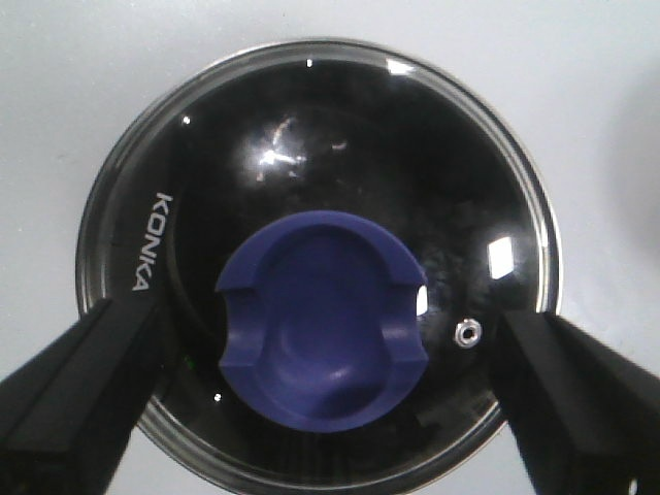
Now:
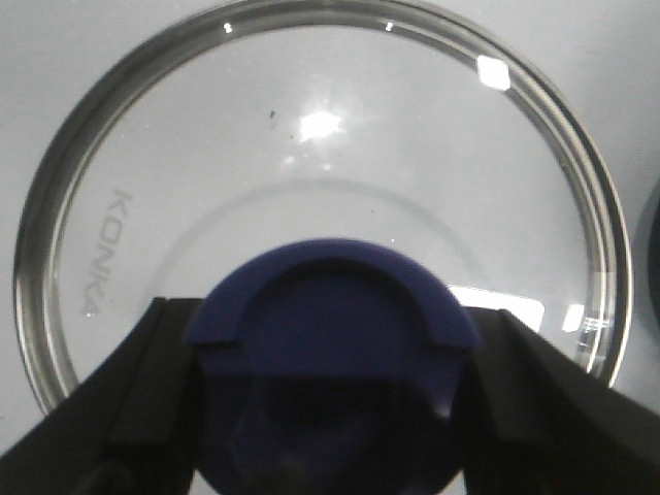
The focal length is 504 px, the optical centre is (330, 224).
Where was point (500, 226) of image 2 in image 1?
[61, 310]
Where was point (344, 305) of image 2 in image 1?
moved
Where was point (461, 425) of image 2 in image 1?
on the gripper
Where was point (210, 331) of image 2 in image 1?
on the gripper
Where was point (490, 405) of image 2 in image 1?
on the gripper
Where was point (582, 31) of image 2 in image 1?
[54, 132]
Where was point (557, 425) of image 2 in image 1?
on the gripper
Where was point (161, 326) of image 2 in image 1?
on the gripper
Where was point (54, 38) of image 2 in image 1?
out of view
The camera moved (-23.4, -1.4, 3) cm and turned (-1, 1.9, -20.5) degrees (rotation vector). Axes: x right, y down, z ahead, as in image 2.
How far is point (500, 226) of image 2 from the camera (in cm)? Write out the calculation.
In image 1: (61, 310)
Lens distortion: small
Corrected for the turn = (61, 310) rotated by (1, -1.9, 20.5) degrees = (28, 198)
Parallax in x = 28 - 500 = -472 px
Pixels from centre = 28 - 330 = -302 px
Depth = (focal length * move right - pixels from centre * move ahead) / parallax = (504 * (-23.4) - (-302) * 3) / (-472) = (-11793.6 - (-906)) / (-472) = -10887.6 / (-472) = 23.1 cm
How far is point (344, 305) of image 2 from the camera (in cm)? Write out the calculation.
In image 1: it moved, so can't triangulate
Estimated depth ~ 9.4 cm
